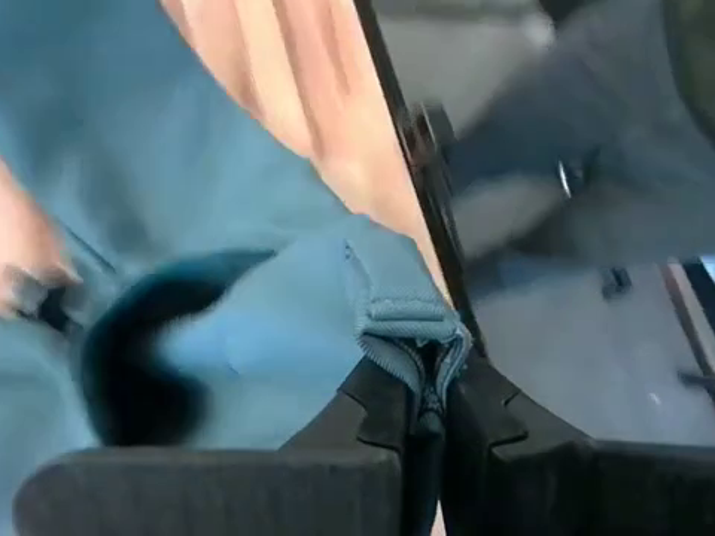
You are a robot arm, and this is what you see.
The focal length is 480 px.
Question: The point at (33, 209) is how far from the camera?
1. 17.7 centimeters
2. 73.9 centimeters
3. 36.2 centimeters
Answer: 3. 36.2 centimeters

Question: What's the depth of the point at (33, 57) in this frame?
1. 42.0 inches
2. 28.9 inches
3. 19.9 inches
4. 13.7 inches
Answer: 4. 13.7 inches

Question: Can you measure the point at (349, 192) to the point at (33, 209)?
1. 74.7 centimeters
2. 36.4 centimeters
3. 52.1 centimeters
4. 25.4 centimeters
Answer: 4. 25.4 centimeters

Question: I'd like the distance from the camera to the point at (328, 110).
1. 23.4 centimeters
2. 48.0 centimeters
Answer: 2. 48.0 centimeters

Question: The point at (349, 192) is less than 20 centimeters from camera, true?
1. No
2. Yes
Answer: 1. No

